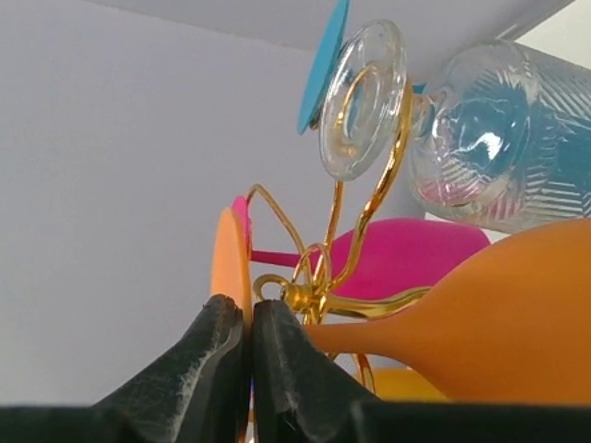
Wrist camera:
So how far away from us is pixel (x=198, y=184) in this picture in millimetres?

827 mm

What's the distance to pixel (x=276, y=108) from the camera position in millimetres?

877 mm

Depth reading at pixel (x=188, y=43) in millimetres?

851 mm

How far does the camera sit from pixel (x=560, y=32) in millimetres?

658 mm

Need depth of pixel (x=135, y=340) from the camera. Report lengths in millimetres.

773 mm

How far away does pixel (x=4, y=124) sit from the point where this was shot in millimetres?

759 mm

